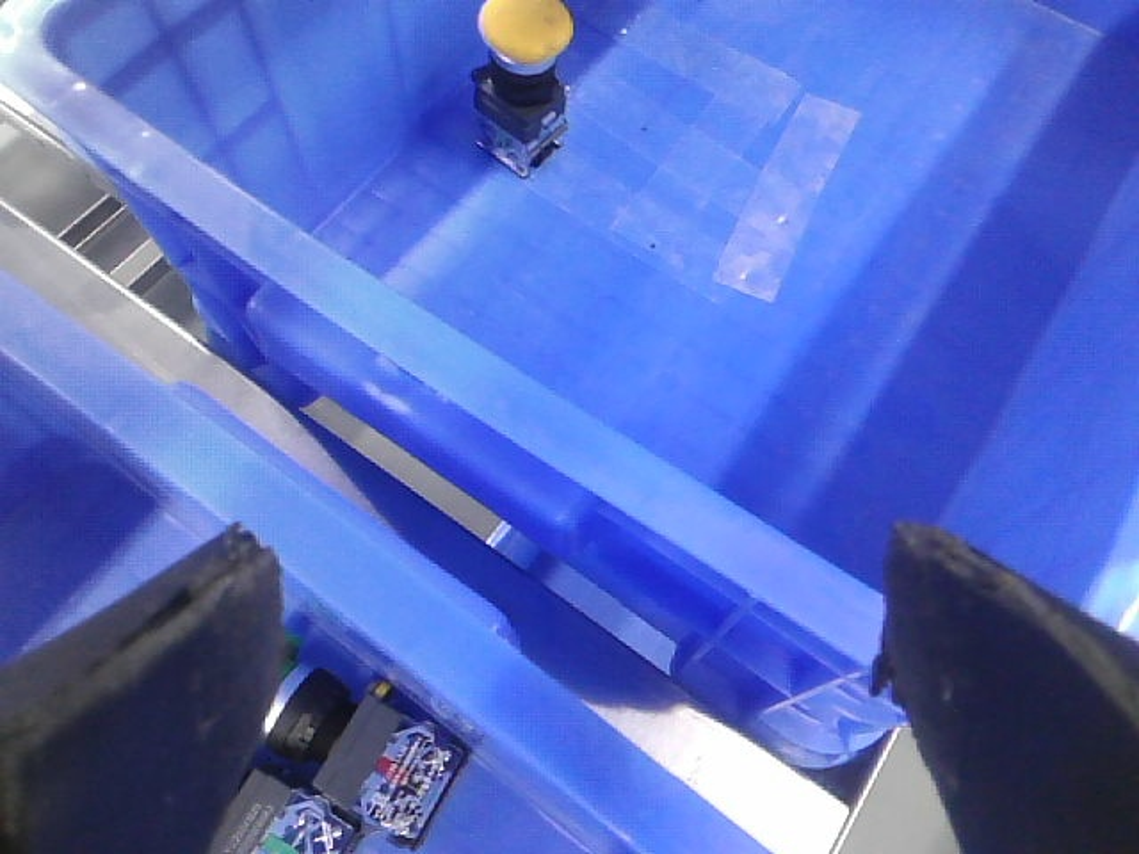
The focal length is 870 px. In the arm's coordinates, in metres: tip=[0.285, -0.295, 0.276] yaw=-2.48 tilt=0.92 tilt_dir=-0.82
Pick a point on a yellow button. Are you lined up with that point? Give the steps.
Yellow button: pixel (525, 27)
Spot straight below the gripper: (595, 733)
Error right in the picture ≈ -0.030 m
Error up in the picture ≈ 0.272 m
Picture right, in the arm's axes = (cos(yaw), sin(yaw)) = (cos(-2.48), sin(-2.48)) = (-0.789, -0.614)
Picture up, in the arm's axes = (-sin(yaw), cos(yaw)) = (0.614, -0.789)
Move = error right × picture right + error up × picture up = -0.030 × (-0.789, -0.614) + 0.272 × (0.614, -0.789) = (0.191, -0.196) m
Target = tip + move = (0.285, -0.295) + (0.191, -0.196) = (0.476, -0.491) m
Length of the move = √(0.191² + (-0.196)²) = 0.274 m
Lined up (within 0.02 m)? 0.274 ≥ 0.02, so no
